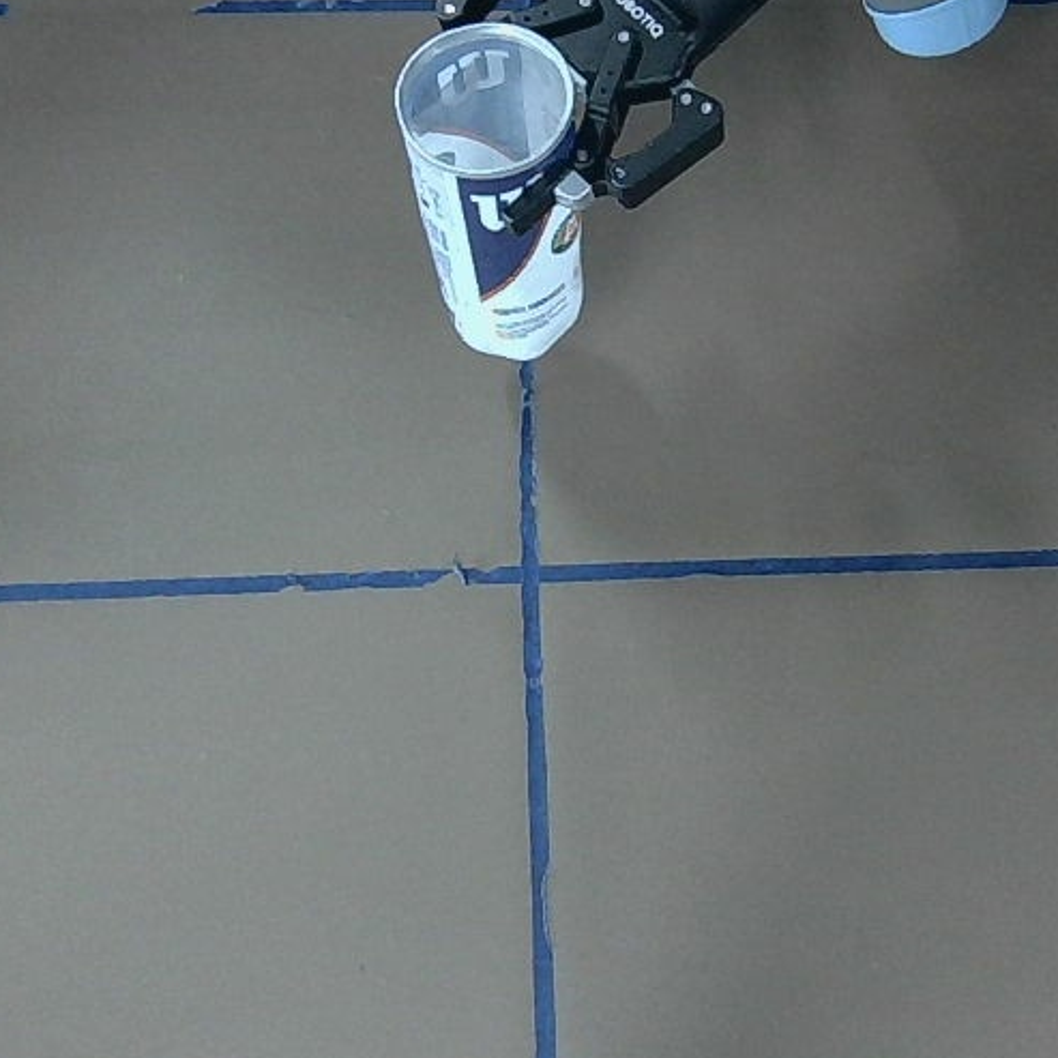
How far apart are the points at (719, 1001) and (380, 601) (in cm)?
27.5
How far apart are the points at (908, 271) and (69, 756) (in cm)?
56.0
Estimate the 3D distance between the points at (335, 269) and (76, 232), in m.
0.163
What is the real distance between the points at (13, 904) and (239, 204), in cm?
42.0
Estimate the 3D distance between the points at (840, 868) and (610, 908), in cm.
12.2
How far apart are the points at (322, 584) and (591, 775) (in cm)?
18.2
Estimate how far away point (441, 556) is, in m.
0.838
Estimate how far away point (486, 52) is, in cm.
67.1
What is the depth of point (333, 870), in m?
0.766
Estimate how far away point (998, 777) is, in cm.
80.1
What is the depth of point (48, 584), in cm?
81.9
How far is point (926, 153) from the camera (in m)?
0.964
